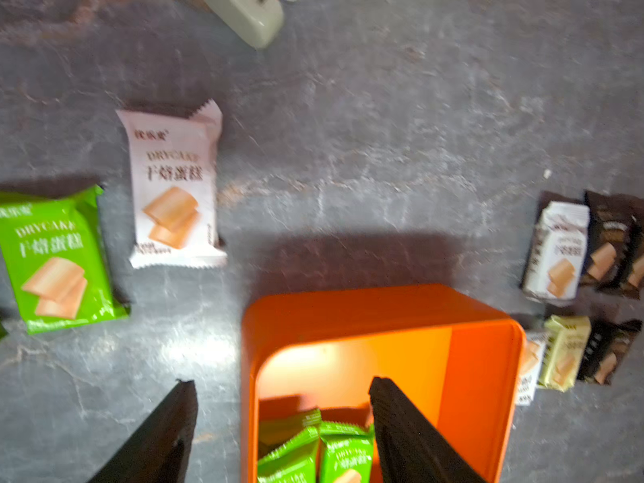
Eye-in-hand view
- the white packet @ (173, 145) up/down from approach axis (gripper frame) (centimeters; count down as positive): -6
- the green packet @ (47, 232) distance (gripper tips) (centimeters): 14
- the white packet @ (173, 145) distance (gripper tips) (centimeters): 13
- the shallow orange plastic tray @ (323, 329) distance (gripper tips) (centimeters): 6
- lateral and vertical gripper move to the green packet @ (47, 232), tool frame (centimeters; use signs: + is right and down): [-13, -3]
